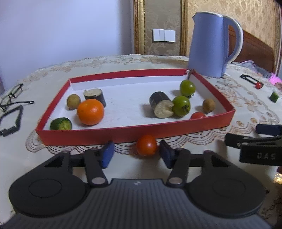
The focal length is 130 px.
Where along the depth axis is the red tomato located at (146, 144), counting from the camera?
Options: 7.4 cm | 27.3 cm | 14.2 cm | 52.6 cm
14.2 cm
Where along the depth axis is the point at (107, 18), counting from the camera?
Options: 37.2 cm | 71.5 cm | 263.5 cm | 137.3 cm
71.5 cm
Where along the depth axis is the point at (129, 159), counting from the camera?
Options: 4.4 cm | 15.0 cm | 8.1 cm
15.0 cm
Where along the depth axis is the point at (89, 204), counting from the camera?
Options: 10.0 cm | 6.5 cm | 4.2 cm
4.2 cm
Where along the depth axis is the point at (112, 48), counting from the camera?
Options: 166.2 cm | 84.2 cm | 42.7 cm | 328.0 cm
84.2 cm
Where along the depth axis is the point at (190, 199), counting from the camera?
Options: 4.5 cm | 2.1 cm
4.5 cm
